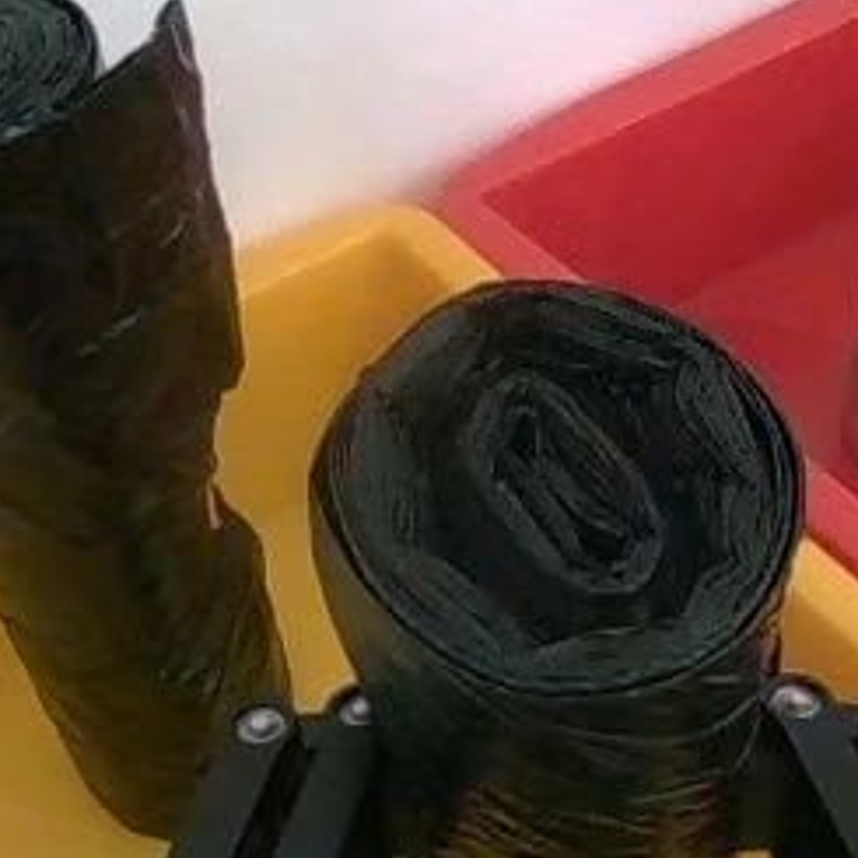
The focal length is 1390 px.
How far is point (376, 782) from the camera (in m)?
0.15
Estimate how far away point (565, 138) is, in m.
0.31
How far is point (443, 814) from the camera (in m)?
0.14
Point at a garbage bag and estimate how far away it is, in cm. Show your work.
Pixel: (555, 481)
Opposite edges: (323, 584), (786, 584)
Size in the image = 786 - 323 = 463 px
Physical size ≈ 4.3 cm
Distance from the camera = focal length × physical size / size in the image = 1390 × 4.3 / 463 = 12.9 cm
